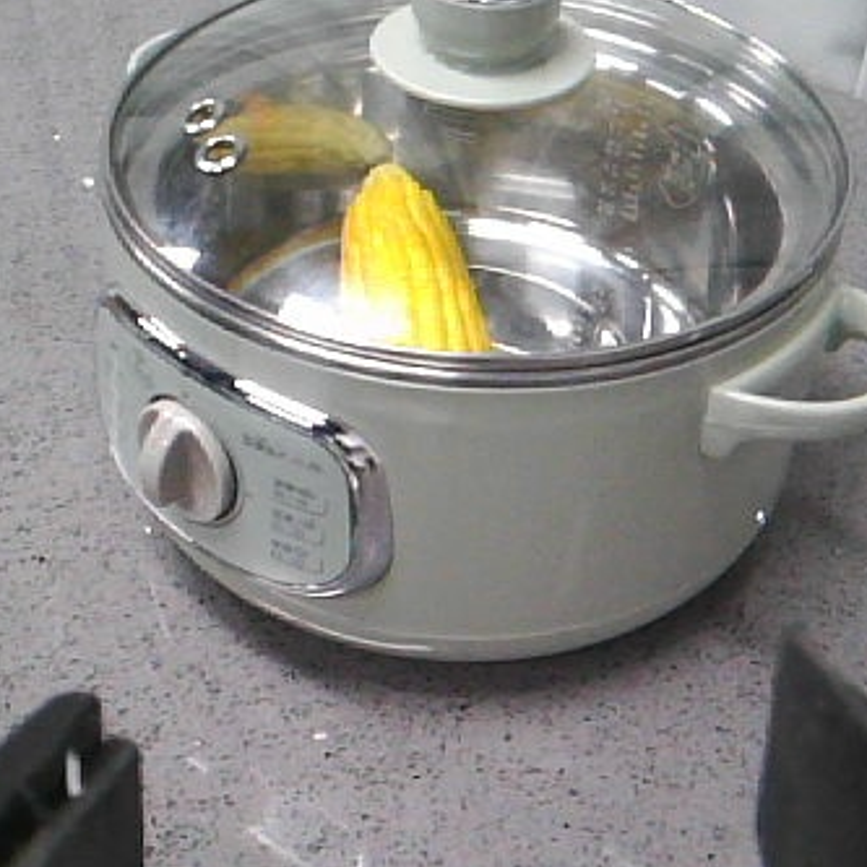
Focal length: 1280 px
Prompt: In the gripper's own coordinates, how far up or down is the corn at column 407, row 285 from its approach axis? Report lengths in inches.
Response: The TCP, moving up or down in the end effector's frame to center on the corn at column 407, row 285, needs to go 1.5 inches down.

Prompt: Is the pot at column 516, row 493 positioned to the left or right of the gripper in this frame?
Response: My answer: right.

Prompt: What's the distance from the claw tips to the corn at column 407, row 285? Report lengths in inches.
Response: The fingertips are 13.1 inches from the corn at column 407, row 285.

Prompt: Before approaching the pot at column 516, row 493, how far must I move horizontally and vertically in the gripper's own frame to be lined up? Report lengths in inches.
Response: The sideways and vertical offset from the gripper's axis to the pot at column 516, row 493 is 0.9 inches right and 2.8 inches down.

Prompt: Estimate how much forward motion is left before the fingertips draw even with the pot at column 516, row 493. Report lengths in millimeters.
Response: 229 millimeters along the approach axis.

